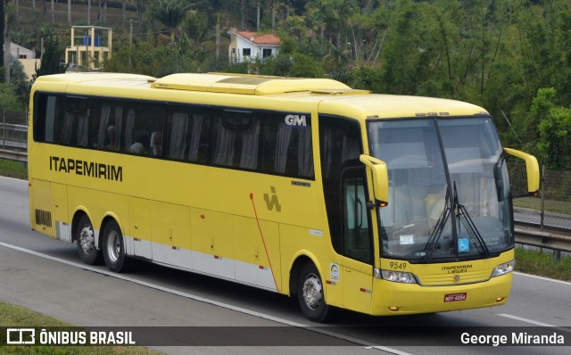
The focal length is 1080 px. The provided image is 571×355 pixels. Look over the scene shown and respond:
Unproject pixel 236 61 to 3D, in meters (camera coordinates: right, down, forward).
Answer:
(-3.21, -7.63, 71.50)

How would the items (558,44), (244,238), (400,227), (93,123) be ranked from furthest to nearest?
(558,44) → (93,123) → (244,238) → (400,227)

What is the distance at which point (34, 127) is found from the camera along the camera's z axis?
68.0 feet

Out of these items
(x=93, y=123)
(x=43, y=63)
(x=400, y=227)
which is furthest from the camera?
(x=43, y=63)

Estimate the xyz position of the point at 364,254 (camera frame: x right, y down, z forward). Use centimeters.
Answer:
(96, 94, 1320)

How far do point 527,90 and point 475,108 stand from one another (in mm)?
28913

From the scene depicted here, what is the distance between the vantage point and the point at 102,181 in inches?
741

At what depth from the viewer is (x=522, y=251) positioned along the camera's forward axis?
2042cm

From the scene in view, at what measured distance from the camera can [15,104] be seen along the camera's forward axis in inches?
2419

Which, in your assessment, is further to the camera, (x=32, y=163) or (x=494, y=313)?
(x=32, y=163)

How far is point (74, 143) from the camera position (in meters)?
19.6

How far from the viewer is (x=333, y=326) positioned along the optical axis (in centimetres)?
1405

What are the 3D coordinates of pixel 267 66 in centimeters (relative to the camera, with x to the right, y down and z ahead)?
(-99, -602, 5869)

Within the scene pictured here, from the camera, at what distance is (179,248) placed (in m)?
17.0

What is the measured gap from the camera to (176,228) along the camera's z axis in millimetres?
17062

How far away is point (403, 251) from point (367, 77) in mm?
34371

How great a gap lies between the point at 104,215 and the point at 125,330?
5466 millimetres

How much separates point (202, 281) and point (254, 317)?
132 inches

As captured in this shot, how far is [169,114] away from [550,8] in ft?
95.7

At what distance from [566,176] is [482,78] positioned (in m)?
25.3

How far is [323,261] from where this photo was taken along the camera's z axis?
14.0 meters

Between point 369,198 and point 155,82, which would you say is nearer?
point 369,198
